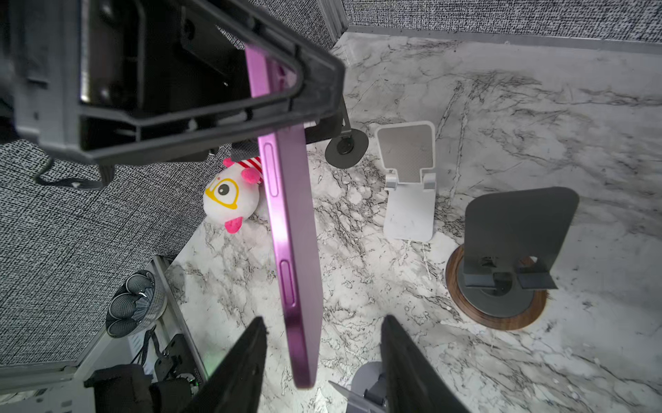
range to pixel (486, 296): 257 millimetres
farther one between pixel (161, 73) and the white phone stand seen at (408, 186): the white phone stand seen at (408, 186)
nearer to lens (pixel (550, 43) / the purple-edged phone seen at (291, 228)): the purple-edged phone seen at (291, 228)
